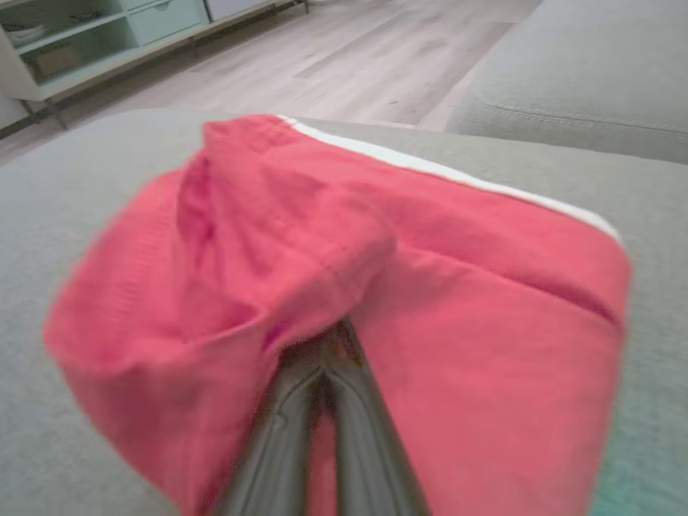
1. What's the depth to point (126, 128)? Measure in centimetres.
38.1
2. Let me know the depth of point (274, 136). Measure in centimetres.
16.0
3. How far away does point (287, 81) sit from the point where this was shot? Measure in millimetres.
1622
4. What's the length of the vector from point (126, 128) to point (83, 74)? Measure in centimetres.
168.5
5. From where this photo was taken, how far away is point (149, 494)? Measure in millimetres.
104
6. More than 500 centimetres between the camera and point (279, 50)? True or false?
false
